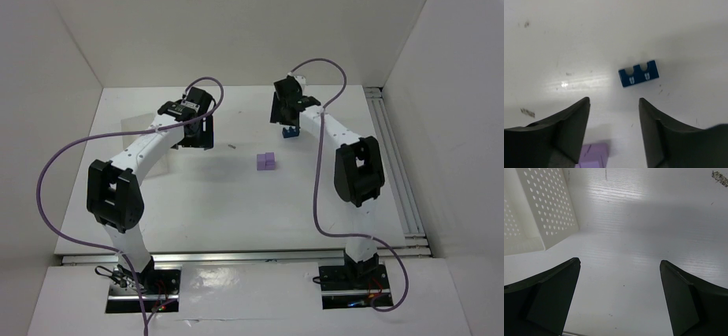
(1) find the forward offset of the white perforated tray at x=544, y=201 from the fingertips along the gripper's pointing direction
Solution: About 0.089 m
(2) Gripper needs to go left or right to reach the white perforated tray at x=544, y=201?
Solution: Left
